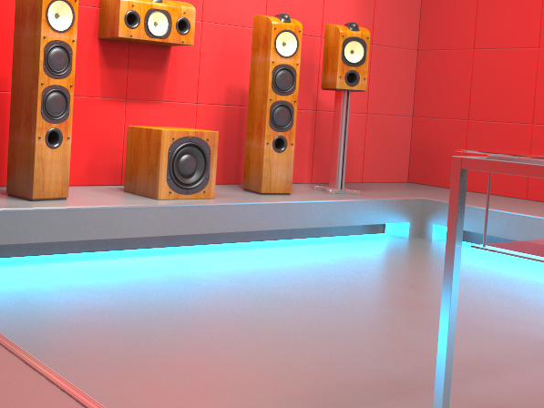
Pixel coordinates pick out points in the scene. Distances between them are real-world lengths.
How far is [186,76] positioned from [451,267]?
3.29 meters

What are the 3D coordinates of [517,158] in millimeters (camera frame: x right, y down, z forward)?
(515, -99, 1751)

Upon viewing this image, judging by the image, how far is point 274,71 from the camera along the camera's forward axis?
4.59 metres

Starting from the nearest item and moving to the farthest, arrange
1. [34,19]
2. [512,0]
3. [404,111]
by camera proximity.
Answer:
[34,19]
[512,0]
[404,111]

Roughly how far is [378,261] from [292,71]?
1.21 metres

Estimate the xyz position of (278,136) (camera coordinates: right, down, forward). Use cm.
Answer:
(4, -39, 466)

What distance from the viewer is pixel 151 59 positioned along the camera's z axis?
464cm

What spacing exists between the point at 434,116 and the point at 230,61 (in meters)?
1.80

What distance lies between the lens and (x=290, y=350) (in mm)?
2584

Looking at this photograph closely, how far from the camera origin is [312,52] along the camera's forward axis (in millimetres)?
5445

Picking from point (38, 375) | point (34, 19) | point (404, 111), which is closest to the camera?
point (38, 375)

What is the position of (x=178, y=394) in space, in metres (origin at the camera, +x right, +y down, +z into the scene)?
(-0.24, 0.49, 2.11)

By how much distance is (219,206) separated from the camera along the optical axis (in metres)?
4.12

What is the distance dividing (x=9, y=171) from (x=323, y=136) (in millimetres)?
2447

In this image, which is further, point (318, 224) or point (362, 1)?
point (362, 1)

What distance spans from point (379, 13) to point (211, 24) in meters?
1.50

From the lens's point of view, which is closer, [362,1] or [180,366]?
[180,366]

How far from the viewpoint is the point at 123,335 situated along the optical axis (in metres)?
2.58

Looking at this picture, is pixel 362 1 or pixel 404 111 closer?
pixel 362 1

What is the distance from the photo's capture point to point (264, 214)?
4.32m

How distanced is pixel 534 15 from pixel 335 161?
5.49 feet

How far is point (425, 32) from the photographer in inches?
239

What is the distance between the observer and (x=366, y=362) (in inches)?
99.3
